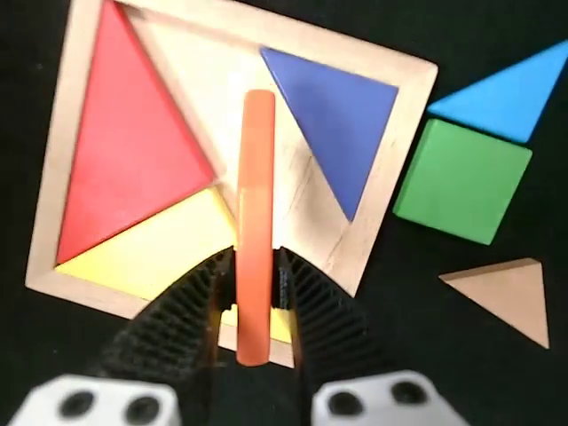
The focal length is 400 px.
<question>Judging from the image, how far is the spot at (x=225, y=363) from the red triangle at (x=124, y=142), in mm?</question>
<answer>98 mm</answer>
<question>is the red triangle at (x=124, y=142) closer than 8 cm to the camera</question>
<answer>No</answer>
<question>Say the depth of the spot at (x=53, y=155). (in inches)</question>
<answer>6.0 in</answer>
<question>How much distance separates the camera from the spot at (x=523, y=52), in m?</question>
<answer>0.137 m</answer>
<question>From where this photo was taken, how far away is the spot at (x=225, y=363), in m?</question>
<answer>0.169 m</answer>
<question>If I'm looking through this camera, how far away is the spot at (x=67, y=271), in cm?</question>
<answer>16.1 cm</answer>
